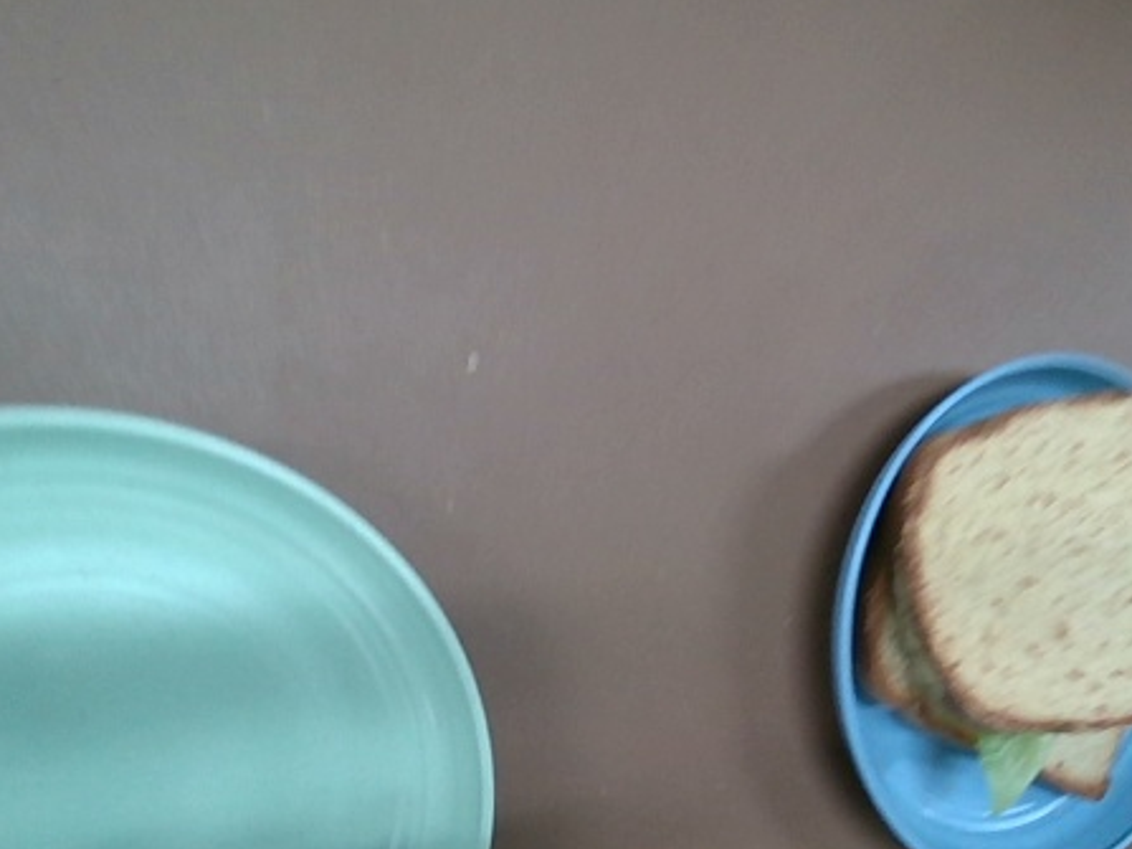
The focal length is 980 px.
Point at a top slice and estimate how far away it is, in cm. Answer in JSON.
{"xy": [1095, 561], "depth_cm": 32.7}
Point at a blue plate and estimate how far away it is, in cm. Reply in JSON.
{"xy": [1049, 840], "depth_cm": 38.5}
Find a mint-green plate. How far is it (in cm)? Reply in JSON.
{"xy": [160, 700], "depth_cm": 24.6}
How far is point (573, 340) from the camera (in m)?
0.296
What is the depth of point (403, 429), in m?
0.276
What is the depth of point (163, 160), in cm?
24.4
